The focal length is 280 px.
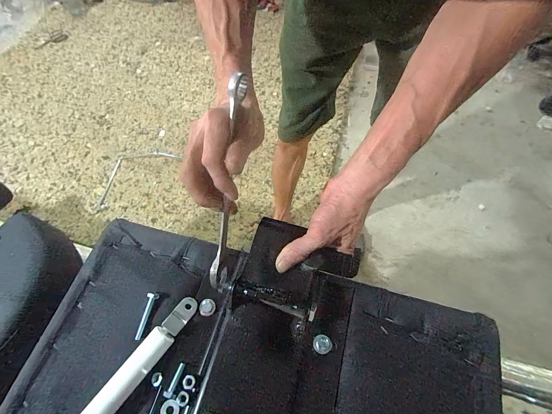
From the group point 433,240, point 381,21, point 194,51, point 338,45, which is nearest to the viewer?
point 381,21

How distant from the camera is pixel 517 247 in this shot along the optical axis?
1.043 meters

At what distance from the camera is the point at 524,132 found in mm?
1241

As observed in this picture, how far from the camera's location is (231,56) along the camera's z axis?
1.085 feet

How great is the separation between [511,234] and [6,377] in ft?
4.747

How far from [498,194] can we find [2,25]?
9.314 feet

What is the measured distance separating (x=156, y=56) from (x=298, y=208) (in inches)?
47.53

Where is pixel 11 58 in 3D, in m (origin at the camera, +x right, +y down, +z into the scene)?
(-1.448, -0.814, 1.524)

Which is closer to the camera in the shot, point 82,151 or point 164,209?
point 164,209

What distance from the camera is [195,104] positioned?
136.2 cm

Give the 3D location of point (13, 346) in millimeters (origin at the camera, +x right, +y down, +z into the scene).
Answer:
(-365, 194, 386)

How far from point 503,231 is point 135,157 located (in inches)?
60.75

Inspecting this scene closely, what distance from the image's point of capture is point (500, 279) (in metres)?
1.018

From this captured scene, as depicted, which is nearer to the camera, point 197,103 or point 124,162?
point 124,162

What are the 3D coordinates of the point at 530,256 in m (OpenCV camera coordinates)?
(0.927, 0.181, 1.018)

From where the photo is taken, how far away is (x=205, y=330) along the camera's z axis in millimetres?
319

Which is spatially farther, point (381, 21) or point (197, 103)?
point (197, 103)

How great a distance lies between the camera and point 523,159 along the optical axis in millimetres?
1189

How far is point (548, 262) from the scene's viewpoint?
39.25 inches

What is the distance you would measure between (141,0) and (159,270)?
6.889ft

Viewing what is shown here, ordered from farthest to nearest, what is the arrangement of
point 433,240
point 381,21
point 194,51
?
point 194,51
point 433,240
point 381,21

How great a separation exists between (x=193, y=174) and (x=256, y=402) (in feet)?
0.782

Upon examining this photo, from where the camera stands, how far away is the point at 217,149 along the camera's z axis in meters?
0.267
